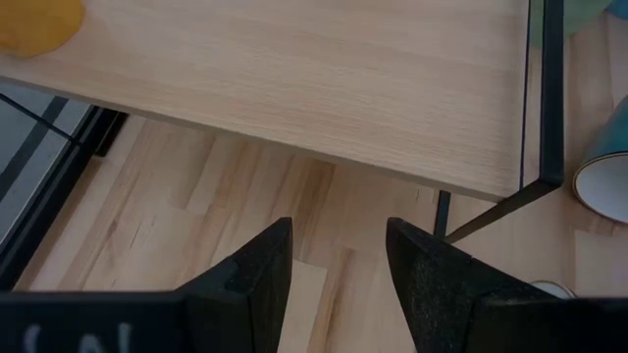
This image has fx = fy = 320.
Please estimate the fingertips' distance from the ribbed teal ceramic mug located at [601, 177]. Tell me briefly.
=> I estimate 331 mm.
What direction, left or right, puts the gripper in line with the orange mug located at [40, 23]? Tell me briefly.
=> The answer is left.
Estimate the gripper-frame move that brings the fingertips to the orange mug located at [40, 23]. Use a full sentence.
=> It's 202 mm left, 83 mm up and 145 mm forward in the gripper's frame.
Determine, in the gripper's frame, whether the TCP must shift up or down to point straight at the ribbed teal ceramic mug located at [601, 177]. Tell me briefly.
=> Shift down.
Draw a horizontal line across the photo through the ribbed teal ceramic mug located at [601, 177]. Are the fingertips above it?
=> No.
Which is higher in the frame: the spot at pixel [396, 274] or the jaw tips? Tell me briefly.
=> The jaw tips are higher in the frame.
